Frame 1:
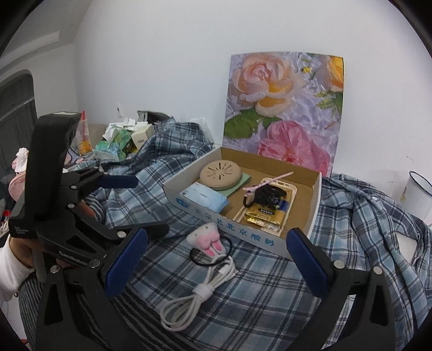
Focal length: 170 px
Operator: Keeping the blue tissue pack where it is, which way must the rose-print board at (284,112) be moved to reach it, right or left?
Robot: left
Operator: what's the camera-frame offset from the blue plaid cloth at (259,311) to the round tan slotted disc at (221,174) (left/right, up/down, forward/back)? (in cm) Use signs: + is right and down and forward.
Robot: (-3.6, -15.0, 18.6)
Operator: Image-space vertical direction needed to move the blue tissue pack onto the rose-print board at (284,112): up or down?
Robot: up
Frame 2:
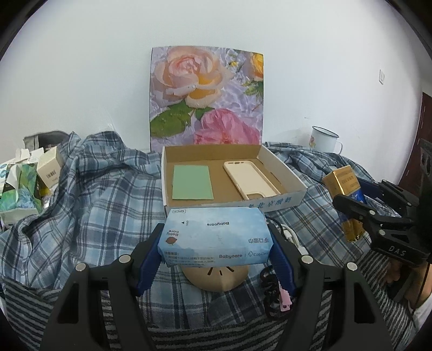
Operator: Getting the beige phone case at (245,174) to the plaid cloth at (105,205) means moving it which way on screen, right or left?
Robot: left
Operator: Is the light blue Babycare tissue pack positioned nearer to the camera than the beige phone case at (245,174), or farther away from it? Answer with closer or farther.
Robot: closer
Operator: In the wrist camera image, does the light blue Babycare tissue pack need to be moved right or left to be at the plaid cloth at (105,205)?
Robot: left
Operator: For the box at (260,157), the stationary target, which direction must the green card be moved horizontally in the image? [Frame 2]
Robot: right
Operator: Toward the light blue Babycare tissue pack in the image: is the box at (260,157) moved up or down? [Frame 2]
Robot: down
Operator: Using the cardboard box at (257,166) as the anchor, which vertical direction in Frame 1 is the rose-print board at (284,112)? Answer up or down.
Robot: up
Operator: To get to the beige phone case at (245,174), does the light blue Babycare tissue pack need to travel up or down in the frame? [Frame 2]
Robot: up
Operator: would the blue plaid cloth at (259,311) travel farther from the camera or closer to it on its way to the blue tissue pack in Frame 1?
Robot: farther
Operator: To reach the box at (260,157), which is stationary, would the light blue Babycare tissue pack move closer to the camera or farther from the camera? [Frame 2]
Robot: farther
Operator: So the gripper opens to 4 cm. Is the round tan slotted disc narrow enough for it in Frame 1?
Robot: Nope.
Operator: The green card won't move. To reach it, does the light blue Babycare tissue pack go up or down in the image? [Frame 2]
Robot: up
